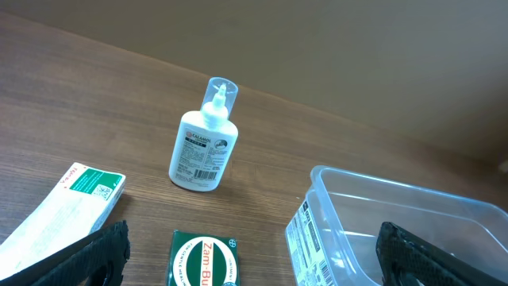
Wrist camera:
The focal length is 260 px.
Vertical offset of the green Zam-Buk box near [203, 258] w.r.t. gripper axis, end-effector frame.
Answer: 116 mm down
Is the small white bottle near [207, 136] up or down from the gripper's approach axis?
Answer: Down
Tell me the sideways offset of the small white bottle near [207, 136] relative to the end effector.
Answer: 48 mm to the left
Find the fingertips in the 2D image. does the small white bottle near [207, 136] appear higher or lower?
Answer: Higher
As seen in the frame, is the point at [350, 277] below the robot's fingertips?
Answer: Yep
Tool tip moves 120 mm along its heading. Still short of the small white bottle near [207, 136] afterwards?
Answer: Yep
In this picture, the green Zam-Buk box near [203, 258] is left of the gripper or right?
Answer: Left
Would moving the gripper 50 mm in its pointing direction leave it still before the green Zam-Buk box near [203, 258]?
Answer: Yep
